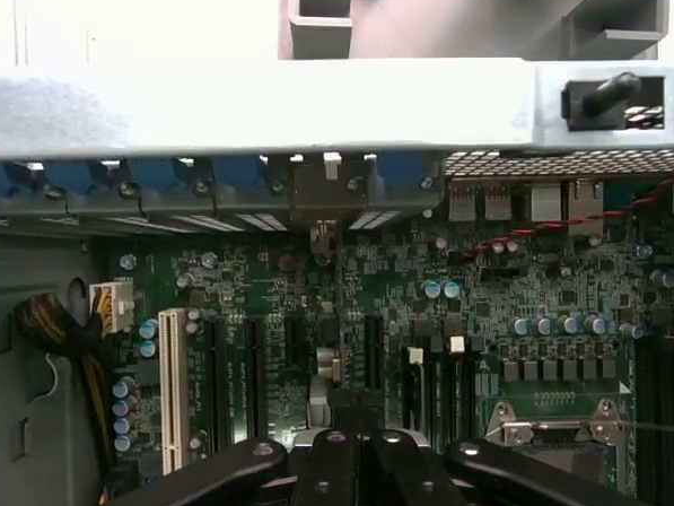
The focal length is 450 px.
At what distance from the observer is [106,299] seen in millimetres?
202

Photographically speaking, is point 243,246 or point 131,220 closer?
point 131,220

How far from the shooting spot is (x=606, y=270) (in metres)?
0.23

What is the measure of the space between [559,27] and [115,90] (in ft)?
0.85

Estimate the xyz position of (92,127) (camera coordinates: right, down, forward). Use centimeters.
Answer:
(-4.4, -2.3, 8.0)

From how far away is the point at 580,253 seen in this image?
0.23 m

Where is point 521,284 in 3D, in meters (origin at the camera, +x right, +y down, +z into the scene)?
(0.096, 0.016, 0.233)

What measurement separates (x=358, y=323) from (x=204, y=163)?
0.444 feet

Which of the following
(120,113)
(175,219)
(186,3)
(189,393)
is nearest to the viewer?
(120,113)

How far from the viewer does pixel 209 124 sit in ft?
0.27

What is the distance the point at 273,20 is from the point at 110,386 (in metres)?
0.21

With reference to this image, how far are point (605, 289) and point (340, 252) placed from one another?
142 millimetres

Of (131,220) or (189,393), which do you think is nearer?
(131,220)

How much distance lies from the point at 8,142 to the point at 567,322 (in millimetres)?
236

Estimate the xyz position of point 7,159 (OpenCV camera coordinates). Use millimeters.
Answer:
(-61, -17, 80)

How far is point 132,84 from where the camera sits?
0.262 ft

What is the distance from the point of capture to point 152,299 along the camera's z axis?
0.743 feet

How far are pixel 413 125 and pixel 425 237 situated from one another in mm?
154

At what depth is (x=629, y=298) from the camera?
235mm

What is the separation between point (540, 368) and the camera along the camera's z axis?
231 mm

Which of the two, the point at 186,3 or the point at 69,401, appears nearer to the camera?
the point at 69,401

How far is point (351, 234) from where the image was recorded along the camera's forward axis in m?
0.23

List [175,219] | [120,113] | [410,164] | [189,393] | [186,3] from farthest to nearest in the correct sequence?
[186,3] → [189,393] → [175,219] → [410,164] → [120,113]
